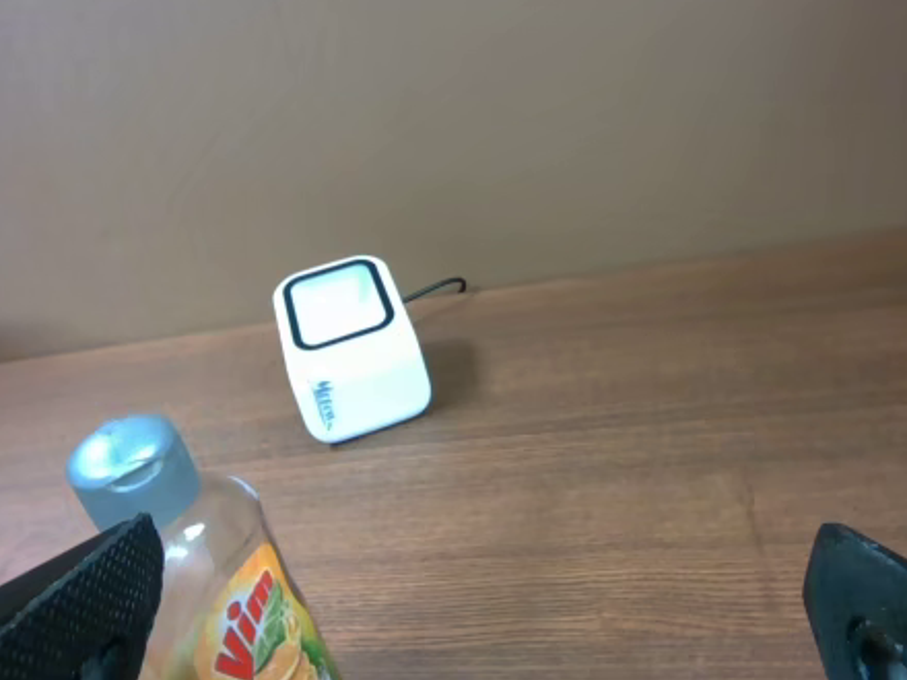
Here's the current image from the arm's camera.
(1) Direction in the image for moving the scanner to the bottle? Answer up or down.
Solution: down
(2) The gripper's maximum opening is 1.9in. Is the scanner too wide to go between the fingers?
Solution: yes
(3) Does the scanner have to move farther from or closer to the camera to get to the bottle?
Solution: closer
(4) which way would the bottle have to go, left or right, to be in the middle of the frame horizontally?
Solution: right
